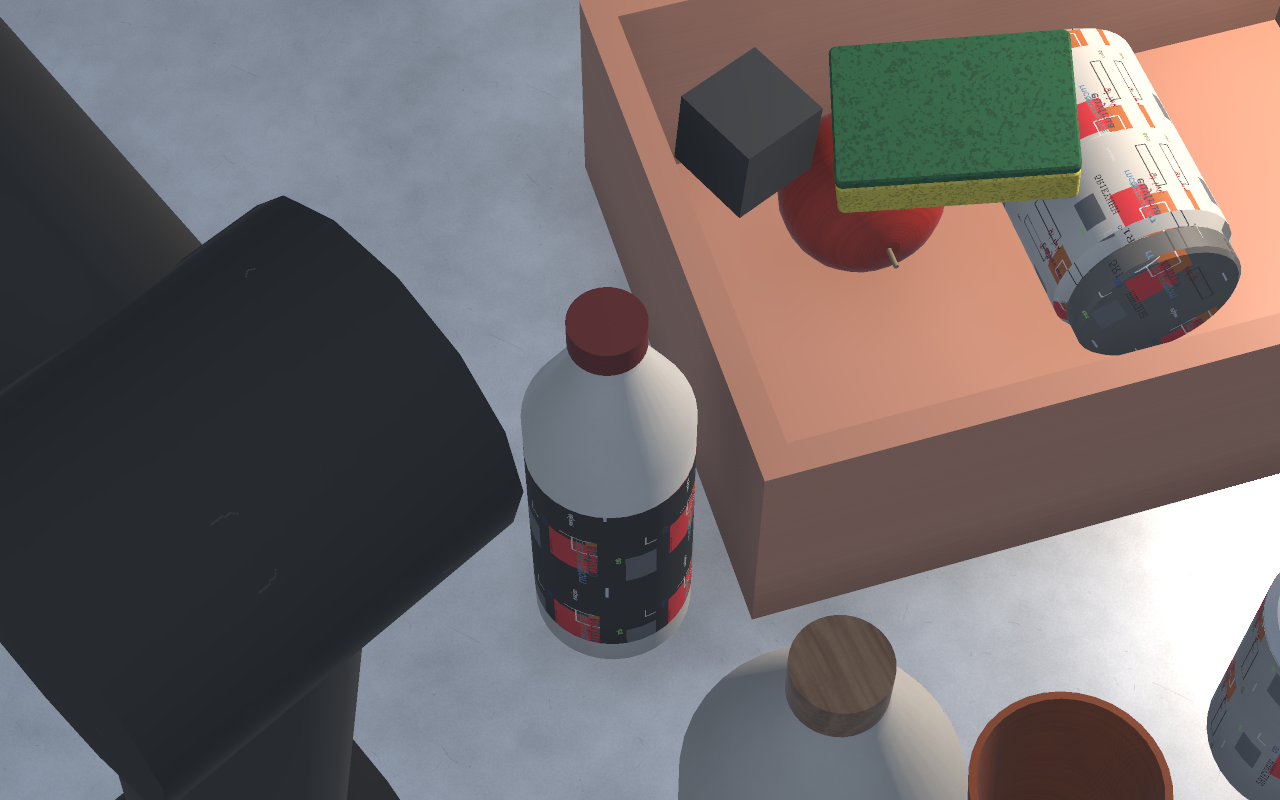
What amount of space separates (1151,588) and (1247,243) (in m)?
0.197

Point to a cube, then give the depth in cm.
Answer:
[747,131], 96.1 cm

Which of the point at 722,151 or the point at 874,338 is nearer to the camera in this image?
the point at 722,151

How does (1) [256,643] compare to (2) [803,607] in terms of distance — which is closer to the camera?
(1) [256,643]

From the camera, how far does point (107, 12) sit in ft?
3.775

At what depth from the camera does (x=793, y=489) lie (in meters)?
0.875

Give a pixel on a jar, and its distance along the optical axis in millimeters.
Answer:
[1128,216], 972 millimeters

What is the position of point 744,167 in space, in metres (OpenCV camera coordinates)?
(0.045, -0.101, 0.961)

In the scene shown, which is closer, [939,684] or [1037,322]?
[939,684]

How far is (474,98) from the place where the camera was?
1.120 m

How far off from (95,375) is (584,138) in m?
0.698

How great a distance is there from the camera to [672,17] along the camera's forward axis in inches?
39.44

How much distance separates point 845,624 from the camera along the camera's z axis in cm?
61.8

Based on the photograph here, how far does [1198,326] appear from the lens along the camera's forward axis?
1.042 m

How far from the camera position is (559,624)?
945mm

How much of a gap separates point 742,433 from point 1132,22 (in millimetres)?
367

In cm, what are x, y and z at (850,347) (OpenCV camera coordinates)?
(9.8, -2.5, 103.6)

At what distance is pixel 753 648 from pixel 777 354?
0.150 m

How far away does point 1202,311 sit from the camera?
1.013m
